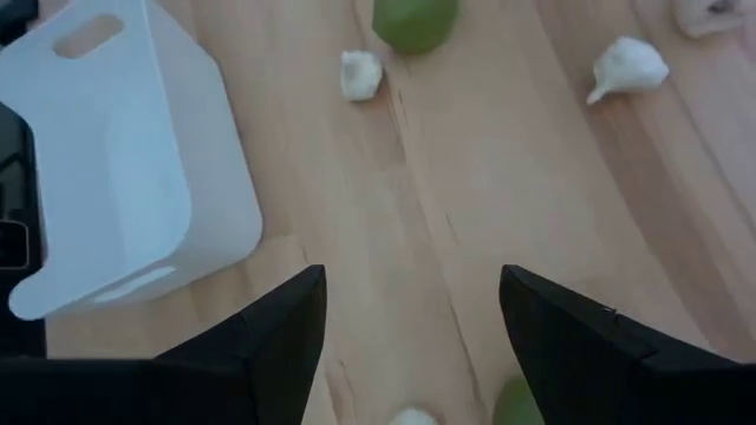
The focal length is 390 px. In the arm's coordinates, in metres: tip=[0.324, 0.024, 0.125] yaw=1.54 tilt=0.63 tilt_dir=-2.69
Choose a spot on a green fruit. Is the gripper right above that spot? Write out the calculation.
Green fruit: at (521, 404)
Going straight down, the gripper lands at: (468, 285)
Gap right in the picture ≈ 0.026 m
Gap up in the picture ≈ -0.058 m
Picture right, in the arm's axes = (cos(yaw), sin(yaw)) = (cos(1.54), sin(1.54)) = (0.031, 1.000)
Picture up, in the arm's axes = (-sin(yaw), cos(yaw)) = (-1.000, 0.031)
Move = gap right × picture right + gap up × picture up = 0.026 × (0.031, 1.000) + (-0.058) × (-1.000, 0.031) = (0.059, 0.024) m
Target = tip + move = (0.324, 0.024) + (0.059, 0.024) = (0.383, 0.048) m
Length of the move = √(0.059² + 0.024²) = 0.064 m
Lined up (within 0.02 m)? 0.064 ≥ 0.02, so no
